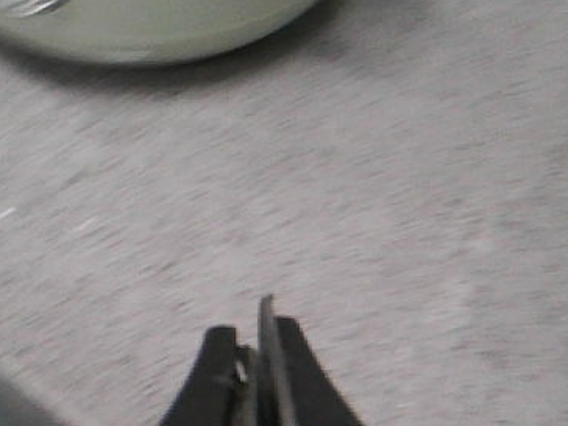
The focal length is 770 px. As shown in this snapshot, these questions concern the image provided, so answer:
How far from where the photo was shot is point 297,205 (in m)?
0.36

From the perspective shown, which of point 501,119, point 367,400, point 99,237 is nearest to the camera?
point 367,400

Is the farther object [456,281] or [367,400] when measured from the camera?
[456,281]

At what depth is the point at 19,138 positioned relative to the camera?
0.36 metres

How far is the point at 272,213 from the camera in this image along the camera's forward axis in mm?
352

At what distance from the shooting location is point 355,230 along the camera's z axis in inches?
13.79

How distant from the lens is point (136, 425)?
28.7cm

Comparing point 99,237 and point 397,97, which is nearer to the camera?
point 99,237

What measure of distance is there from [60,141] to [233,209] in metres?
0.09

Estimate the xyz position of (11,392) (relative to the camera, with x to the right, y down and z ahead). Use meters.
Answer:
(-0.106, 0.070, 0.299)

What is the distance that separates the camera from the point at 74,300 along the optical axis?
315 millimetres

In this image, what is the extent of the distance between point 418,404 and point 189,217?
12.5 centimetres

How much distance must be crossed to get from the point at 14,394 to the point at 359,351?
0.14 m

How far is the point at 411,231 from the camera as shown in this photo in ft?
1.16

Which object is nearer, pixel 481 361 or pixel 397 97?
pixel 481 361

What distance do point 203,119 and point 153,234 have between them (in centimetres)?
7.4

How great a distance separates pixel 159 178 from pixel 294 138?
2.79 inches

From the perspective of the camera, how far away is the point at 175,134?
14.74 inches

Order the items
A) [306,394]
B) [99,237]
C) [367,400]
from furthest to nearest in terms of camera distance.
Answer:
[99,237]
[367,400]
[306,394]

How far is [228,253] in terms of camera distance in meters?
0.34

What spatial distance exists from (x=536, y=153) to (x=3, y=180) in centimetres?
25.7

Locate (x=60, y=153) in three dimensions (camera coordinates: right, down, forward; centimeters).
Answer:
(-10.7, -2.8, 36.1)

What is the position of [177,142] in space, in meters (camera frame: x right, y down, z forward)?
(-0.052, -0.034, 0.372)
